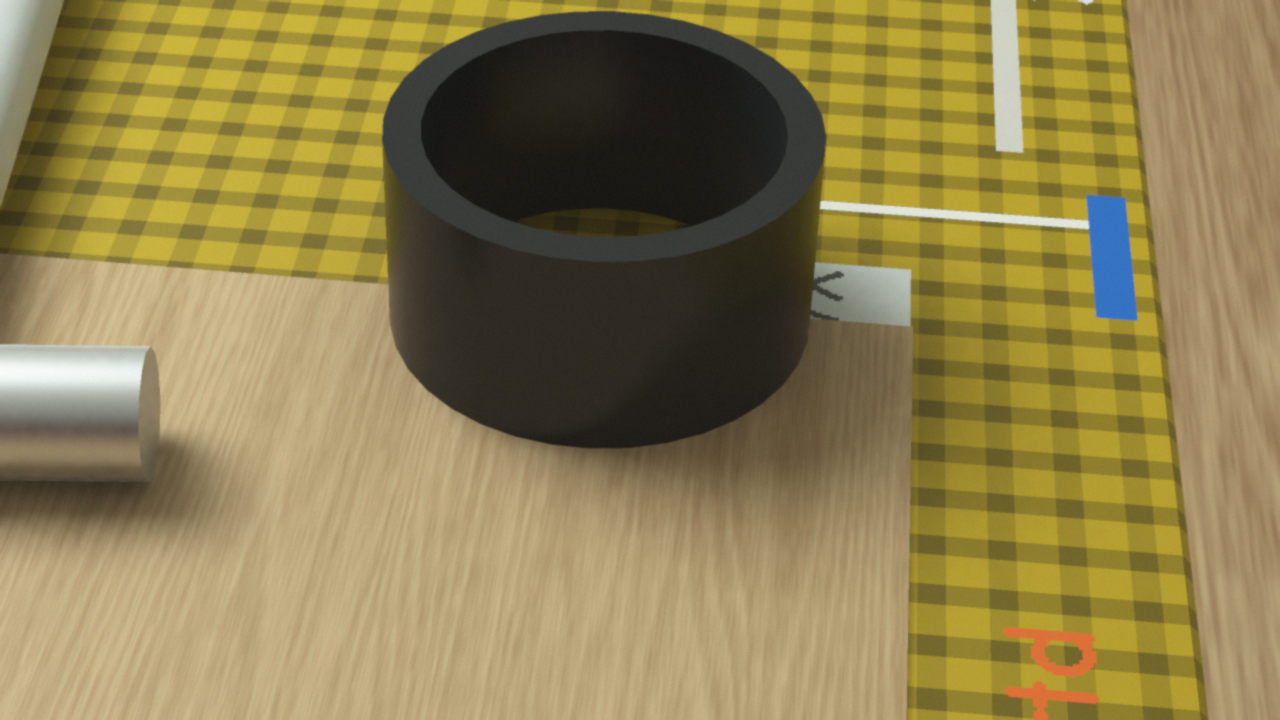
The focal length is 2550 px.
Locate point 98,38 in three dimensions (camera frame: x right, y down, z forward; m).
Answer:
(-0.136, -0.081, 0.638)

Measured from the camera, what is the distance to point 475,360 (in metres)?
0.52

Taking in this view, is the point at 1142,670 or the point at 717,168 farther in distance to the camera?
the point at 717,168

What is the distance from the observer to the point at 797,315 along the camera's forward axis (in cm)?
53.3

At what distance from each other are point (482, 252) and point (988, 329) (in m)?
0.12

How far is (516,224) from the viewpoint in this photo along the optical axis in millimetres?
500

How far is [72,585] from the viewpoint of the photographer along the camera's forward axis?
48.7 cm

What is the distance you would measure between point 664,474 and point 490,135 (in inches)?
3.70

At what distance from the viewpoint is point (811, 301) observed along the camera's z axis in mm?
548

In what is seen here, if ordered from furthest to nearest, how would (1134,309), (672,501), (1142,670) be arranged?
(1134,309)
(672,501)
(1142,670)

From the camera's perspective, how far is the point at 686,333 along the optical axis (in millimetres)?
507

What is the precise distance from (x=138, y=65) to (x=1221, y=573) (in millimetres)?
1146

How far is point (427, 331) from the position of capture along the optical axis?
52.4 centimetres

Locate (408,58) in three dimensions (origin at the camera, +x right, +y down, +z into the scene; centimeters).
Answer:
(-5.8, -7.5, 63.5)

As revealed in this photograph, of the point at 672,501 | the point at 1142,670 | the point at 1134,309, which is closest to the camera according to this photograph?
the point at 1142,670

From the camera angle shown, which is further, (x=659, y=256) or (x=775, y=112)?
(x=775, y=112)

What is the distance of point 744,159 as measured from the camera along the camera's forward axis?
0.56 m

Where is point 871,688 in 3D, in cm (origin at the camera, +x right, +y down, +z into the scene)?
(4.3, 6.1, 47.2)

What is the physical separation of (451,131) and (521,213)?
38 millimetres

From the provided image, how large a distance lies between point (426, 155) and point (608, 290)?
6.5cm

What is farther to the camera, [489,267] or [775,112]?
[775,112]

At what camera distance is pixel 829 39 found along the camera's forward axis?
648 mm

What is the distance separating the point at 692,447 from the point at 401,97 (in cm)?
9.5
